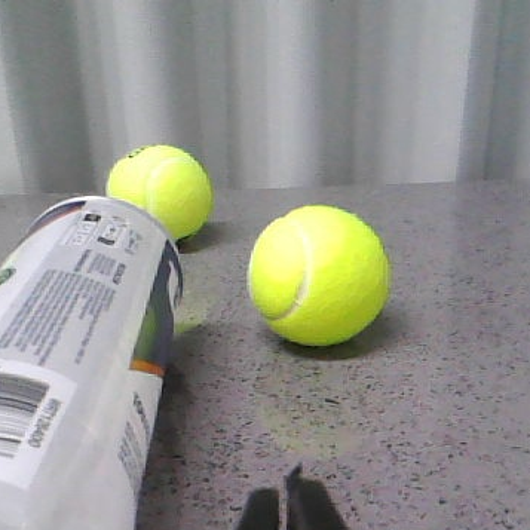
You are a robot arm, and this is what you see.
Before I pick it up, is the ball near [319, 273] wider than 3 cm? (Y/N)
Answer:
Y
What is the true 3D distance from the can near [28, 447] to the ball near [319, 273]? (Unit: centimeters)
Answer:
17 cm
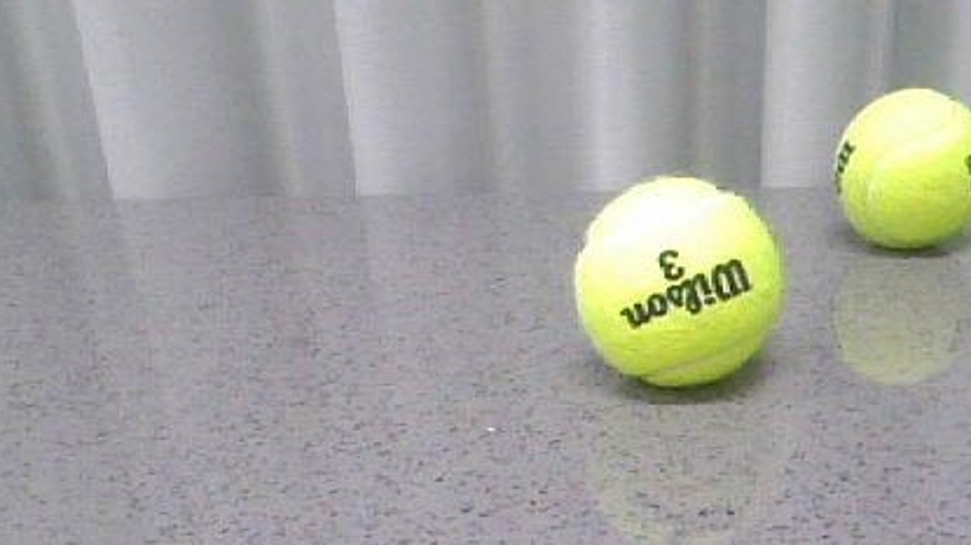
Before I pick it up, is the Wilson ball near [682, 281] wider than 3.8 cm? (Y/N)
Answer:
Y
